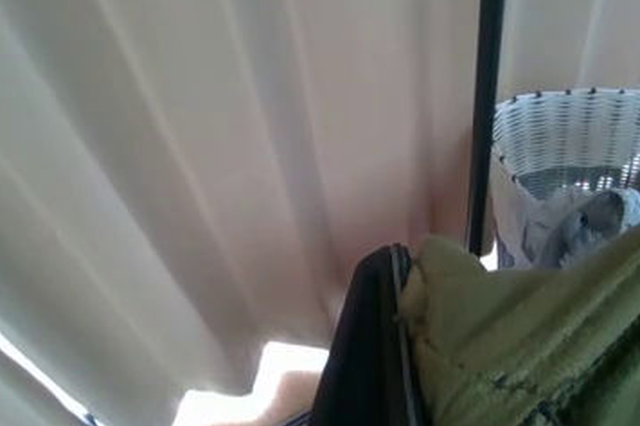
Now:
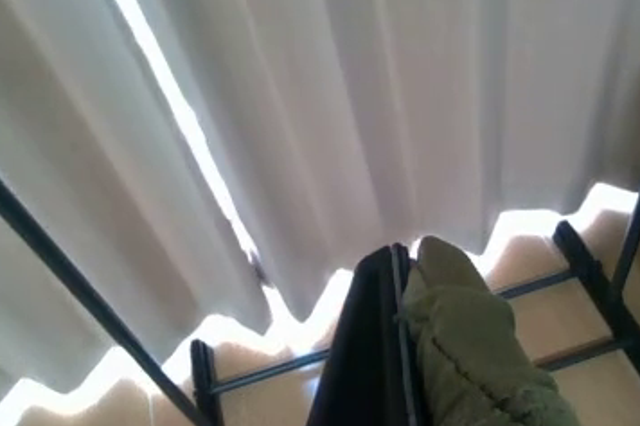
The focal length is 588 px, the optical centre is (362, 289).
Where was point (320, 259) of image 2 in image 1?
[164, 389]
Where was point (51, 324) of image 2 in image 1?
out of view
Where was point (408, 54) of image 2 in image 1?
[208, 185]
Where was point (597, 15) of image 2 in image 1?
[393, 118]
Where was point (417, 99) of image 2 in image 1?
[229, 224]
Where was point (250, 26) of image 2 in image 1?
[16, 190]
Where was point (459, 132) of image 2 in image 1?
[280, 245]
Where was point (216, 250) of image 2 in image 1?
[33, 414]
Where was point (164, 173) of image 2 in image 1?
out of view
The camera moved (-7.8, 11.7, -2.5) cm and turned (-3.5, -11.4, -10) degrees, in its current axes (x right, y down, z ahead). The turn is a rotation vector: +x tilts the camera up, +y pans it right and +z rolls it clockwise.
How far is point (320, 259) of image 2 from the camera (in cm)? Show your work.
Match in image 1: (164, 389)
Lens distortion: small
Without the rotation = (164, 389) rotated by (3.5, 11.4, 10) degrees = (278, 325)
Disparity in y = 325 - 259 = 66 px
Pixels from centre = 325 - 289 = 36 px
Depth = (focal length * move down - pixels from centre * move ahead) / disparity = (588 * 11.7 - 36 * (-2.5)) / 66 = (6879.6 - (-90)) / 66 = 6969.6 / 66 = 105.6 cm
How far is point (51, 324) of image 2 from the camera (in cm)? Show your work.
Match in image 1: out of view, so can't triangulate
Depth: about 98.2 cm
